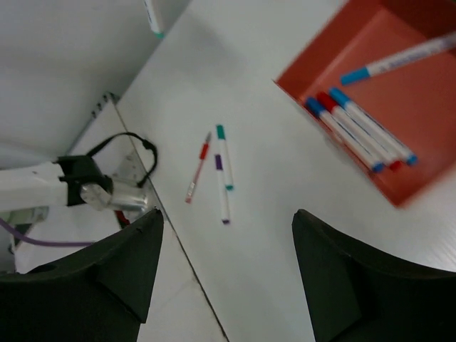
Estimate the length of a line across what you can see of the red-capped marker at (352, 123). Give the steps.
Real size ~ 12.2 cm
Endpoints: (319, 92), (399, 167)
Size in pixels = sqrt((399 - 319)**2 + (167 - 92)**2) = 110 px
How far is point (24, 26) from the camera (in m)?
0.585
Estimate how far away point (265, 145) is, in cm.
45.1
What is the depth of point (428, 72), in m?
0.272
